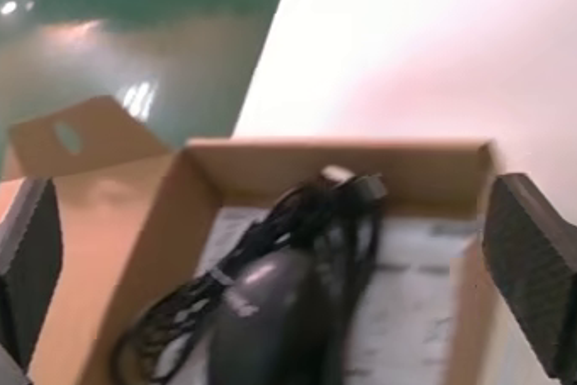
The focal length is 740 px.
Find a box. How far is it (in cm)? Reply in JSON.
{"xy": [141, 190], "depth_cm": 42.5}
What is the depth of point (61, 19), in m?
2.19
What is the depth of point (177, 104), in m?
1.71
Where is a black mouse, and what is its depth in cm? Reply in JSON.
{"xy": [270, 318], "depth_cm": 31.7}
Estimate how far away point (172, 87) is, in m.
1.75
